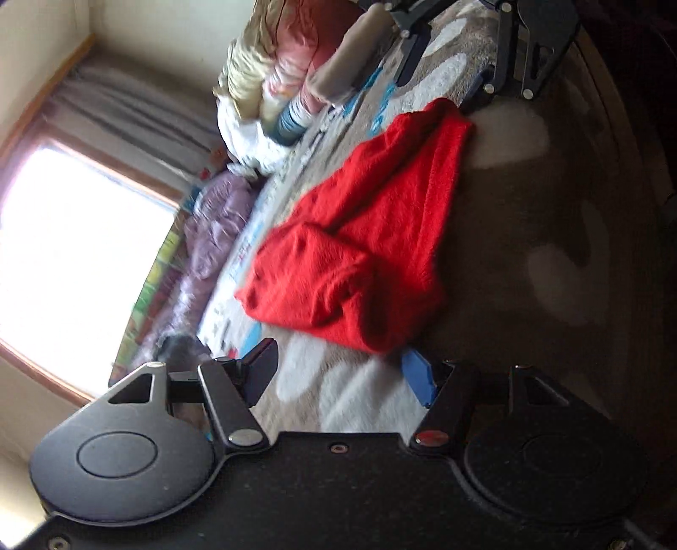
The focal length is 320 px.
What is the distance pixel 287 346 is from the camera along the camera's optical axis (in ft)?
0.777

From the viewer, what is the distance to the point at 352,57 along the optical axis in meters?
0.493

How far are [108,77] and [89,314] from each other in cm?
163.0

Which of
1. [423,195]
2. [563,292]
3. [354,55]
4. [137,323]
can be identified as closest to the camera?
[563,292]

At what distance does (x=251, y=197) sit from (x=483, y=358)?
1541 mm

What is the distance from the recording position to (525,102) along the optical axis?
14.4 centimetres

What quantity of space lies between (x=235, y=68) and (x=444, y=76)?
2.908ft

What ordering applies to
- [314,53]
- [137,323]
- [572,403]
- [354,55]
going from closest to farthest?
[572,403] < [354,55] < [314,53] < [137,323]

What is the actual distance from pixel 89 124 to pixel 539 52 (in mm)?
2369

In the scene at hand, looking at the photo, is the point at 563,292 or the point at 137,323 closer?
the point at 563,292

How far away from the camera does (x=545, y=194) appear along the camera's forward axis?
114 millimetres

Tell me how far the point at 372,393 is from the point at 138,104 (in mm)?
2285

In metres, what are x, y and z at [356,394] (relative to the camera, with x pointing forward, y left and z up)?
(0.142, -0.007, -0.058)

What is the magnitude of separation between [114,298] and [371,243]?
1.968 meters

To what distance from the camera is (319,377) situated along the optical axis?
0.577 ft

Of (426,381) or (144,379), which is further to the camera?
(426,381)

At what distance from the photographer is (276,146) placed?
108.6 cm

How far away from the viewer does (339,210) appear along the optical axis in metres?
0.233

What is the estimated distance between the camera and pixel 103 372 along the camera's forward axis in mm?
1466

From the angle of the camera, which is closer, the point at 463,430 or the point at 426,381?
the point at 463,430

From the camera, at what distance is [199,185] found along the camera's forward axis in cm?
176.8

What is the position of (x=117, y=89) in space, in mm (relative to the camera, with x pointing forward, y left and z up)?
(1496, 1544, 1278)

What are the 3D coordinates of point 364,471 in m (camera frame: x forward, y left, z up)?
(0.051, -0.004, -0.037)
